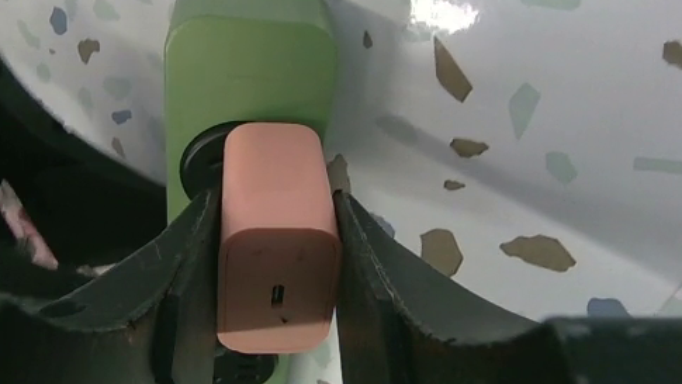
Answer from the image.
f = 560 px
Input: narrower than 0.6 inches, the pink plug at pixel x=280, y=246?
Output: No.
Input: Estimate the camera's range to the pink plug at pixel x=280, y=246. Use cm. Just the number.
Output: 12.2
